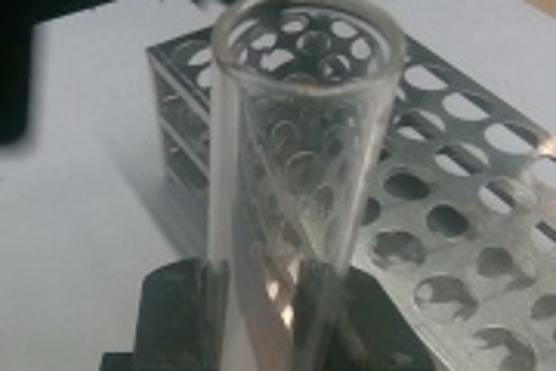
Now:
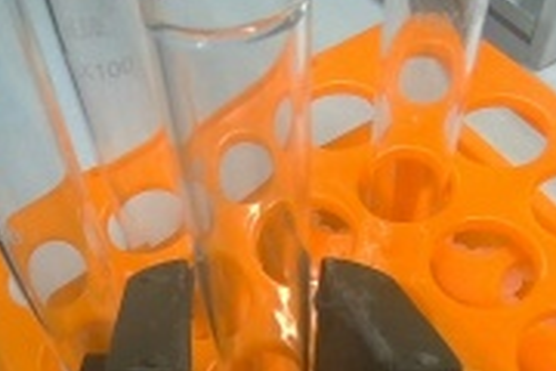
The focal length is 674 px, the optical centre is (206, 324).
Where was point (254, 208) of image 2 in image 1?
moved
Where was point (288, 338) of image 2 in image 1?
moved
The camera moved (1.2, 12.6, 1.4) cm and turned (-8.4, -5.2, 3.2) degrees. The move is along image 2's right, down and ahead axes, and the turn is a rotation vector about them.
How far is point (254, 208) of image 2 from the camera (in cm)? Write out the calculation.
Match in image 1: it moved, so can't triangulate
Estimated depth ≈ 7.4 cm
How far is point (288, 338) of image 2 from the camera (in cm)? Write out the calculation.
Match in image 1: it moved, so can't triangulate
Estimated depth ≈ 8.8 cm
